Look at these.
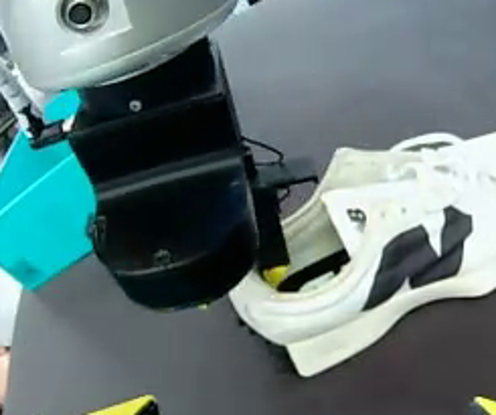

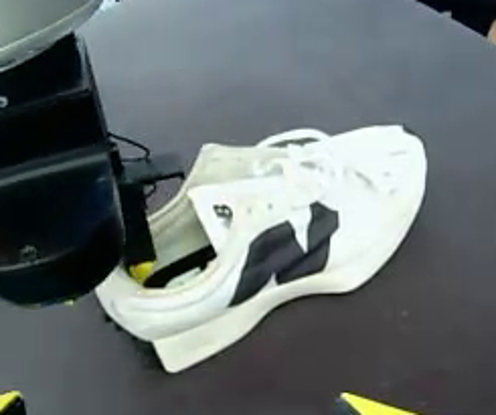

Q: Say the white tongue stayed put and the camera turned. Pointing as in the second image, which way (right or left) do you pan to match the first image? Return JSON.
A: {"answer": "left"}
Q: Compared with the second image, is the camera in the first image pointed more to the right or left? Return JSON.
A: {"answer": "left"}
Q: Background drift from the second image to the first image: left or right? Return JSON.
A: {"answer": "right"}
